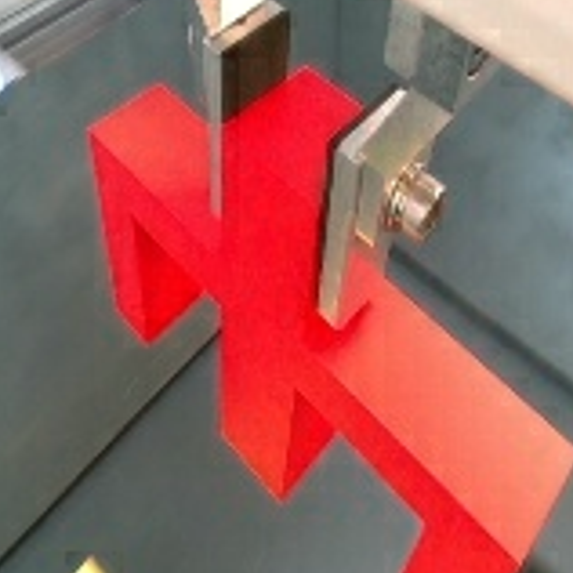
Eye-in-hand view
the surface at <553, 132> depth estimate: 51 centimetres
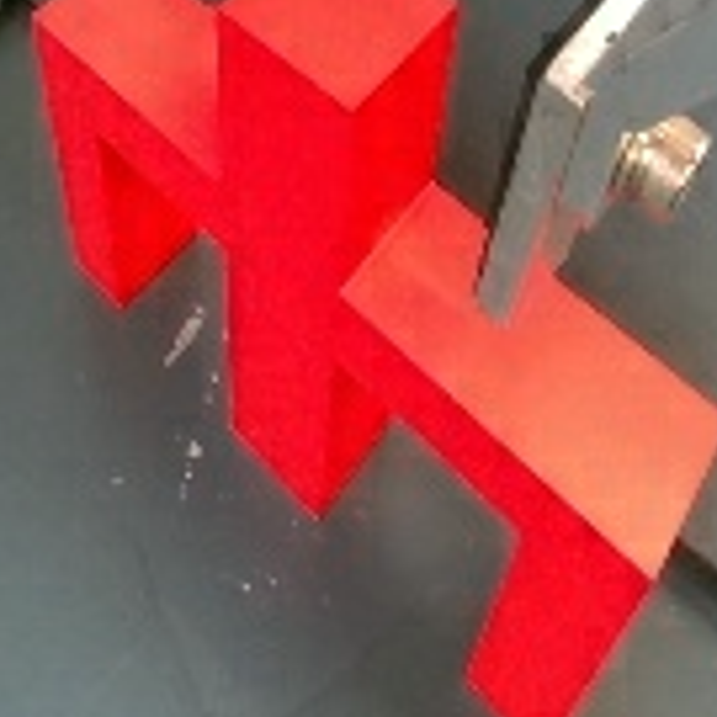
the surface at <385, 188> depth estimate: 15 centimetres
